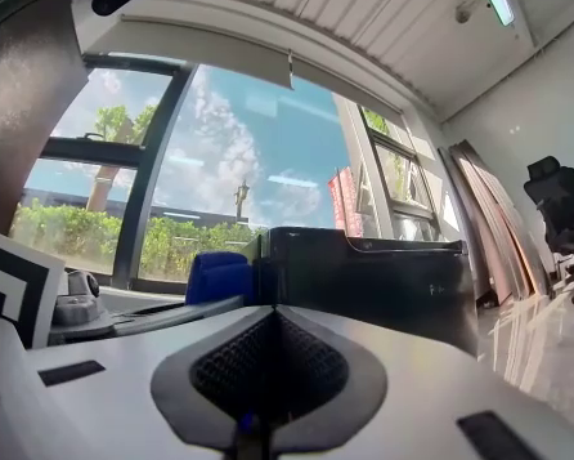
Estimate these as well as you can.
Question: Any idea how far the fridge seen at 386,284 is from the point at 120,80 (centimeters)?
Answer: around 175.7 cm

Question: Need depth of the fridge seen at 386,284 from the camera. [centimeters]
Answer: around 16.6 cm

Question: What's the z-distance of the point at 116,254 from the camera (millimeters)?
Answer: around 655 mm

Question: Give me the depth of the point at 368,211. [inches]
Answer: around 65.4 in

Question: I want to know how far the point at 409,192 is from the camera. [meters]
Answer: around 2.116 m

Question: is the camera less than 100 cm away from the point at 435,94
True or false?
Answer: false

